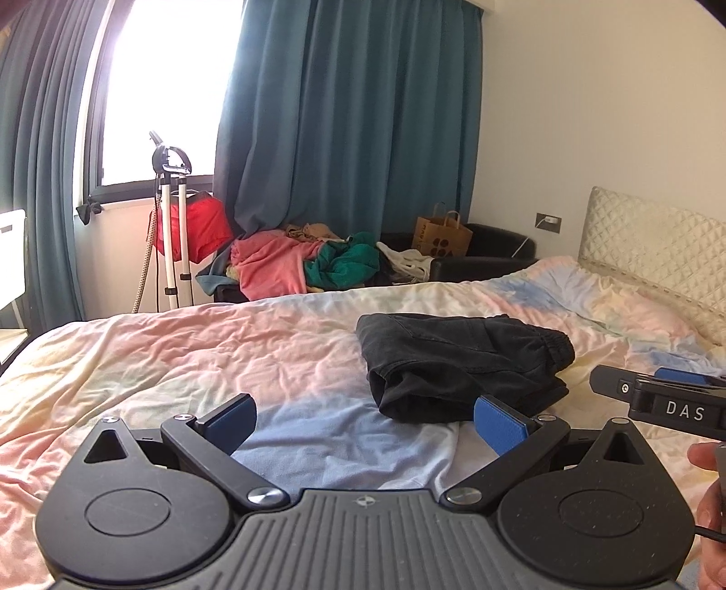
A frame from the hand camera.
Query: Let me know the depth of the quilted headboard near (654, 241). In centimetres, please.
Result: 99 centimetres
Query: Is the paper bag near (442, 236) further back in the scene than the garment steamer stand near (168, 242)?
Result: yes
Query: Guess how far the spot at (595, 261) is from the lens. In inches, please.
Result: 50 inches
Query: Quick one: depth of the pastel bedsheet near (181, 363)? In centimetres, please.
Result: 54 centimetres
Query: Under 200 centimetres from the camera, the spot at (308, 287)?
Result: yes
